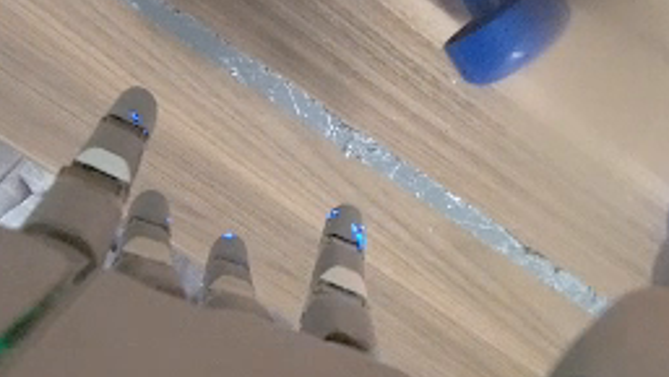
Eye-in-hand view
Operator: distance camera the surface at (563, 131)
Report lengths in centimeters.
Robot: Close to 21.3 cm.
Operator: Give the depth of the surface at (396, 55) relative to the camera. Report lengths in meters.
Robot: Depth: 0.213 m.
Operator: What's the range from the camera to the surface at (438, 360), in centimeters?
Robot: The camera is 42.2 cm from the surface at (438, 360).
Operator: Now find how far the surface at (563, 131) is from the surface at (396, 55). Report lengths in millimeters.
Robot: Around 65 mm.
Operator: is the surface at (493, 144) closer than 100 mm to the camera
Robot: No
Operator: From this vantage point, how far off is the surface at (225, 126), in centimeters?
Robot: About 29.2 cm from the camera.
